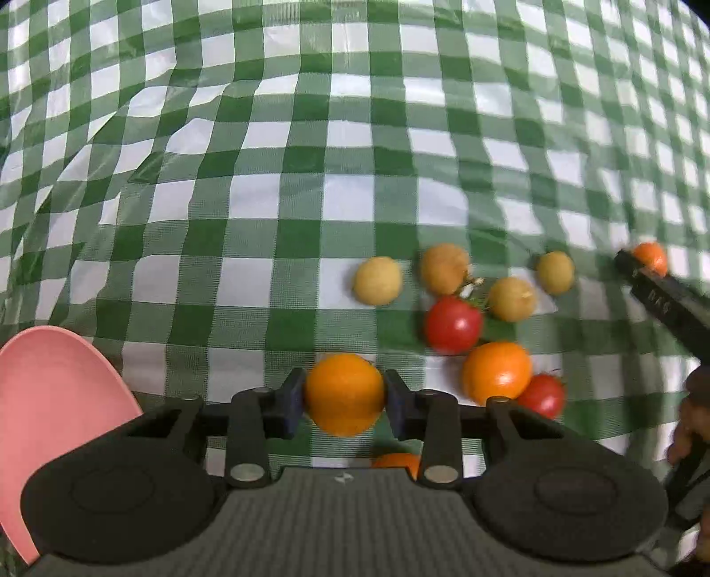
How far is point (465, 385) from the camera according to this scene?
0.536 feet

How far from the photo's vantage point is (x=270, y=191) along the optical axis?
203 millimetres

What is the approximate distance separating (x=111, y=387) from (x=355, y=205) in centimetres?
18.3

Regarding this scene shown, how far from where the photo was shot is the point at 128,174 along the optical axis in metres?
0.203

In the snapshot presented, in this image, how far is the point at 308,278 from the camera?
0.191 metres

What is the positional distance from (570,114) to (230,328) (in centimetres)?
33.4

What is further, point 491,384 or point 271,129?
point 271,129

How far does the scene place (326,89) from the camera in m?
0.227

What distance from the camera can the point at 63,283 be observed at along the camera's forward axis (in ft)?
0.582

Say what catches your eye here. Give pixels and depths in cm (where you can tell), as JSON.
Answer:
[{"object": "pink plate", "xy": [53, 399]}, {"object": "orange", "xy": [344, 391], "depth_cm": 12.3}]

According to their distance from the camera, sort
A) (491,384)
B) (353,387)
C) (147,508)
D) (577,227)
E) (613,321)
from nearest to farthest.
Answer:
1. (147,508)
2. (353,387)
3. (491,384)
4. (613,321)
5. (577,227)

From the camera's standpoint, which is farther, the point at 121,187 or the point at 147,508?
the point at 121,187

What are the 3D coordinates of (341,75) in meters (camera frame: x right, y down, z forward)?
(-0.004, -0.184, 0.231)

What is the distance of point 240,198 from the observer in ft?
0.662

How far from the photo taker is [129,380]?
0.546ft

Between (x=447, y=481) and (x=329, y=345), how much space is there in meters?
0.127

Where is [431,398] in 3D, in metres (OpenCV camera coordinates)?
(0.027, 0.032, 0.098)

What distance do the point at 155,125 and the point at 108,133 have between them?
0.150ft
